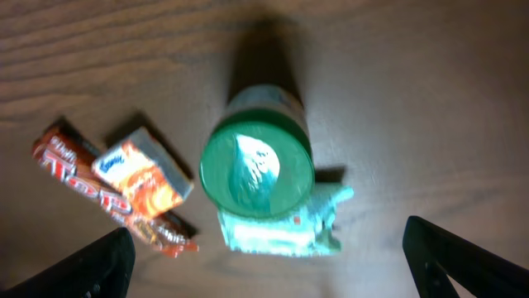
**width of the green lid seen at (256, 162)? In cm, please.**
A grasp on the green lid seen at (256, 162) requires a jaw opening of about 6.3 centimetres.

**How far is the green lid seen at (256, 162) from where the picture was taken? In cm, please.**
From the viewpoint of this photo, the green lid seen at (256, 162) is 14.7 centimetres away.

